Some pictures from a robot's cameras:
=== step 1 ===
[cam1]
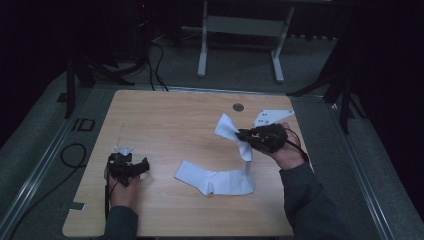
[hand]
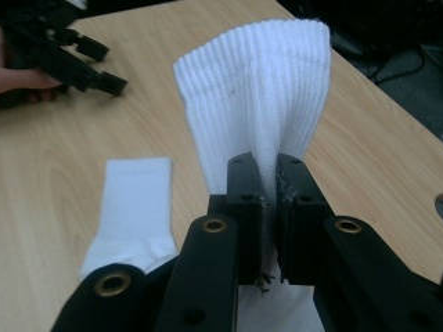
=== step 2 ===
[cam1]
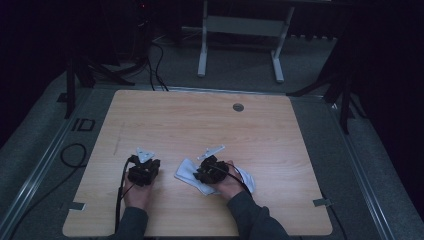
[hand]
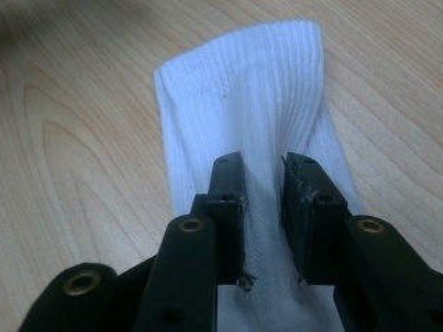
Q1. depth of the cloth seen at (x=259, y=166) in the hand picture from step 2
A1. The estimated depth of the cloth seen at (x=259, y=166) in the hand picture from step 2 from the camera is 94 millimetres.

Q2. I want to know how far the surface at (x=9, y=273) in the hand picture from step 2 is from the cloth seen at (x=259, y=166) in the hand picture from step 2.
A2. The distance separating the surface at (x=9, y=273) in the hand picture from step 2 and the cloth seen at (x=259, y=166) in the hand picture from step 2 is roughly 116 millimetres.

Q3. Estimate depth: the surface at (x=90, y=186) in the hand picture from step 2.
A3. The camera is separated from the surface at (x=90, y=186) in the hand picture from step 2 by 136 millimetres.

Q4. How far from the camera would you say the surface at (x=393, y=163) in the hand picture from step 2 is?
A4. The estimated depth of the surface at (x=393, y=163) in the hand picture from step 2 from the camera is 116 millimetres.

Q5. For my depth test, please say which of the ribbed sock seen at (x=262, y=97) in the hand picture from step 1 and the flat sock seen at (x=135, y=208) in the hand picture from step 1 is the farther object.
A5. As for the ribbed sock seen at (x=262, y=97) in the hand picture from step 1 and the flat sock seen at (x=135, y=208) in the hand picture from step 1, the farther away is the flat sock.

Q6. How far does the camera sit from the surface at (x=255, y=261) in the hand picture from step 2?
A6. The depth at the surface at (x=255, y=261) in the hand picture from step 2 is 88 millimetres.

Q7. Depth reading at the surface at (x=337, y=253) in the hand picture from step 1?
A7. The camera sees the surface at (x=337, y=253) in the hand picture from step 1 at a depth of 63 millimetres.

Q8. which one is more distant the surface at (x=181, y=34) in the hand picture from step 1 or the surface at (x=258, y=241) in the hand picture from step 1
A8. Of the two, the surface at (x=181, y=34) in the hand picture from step 1 and the surface at (x=258, y=241) in the hand picture from step 1, the farther is the surface at (x=181, y=34) in the hand picture from step 1.

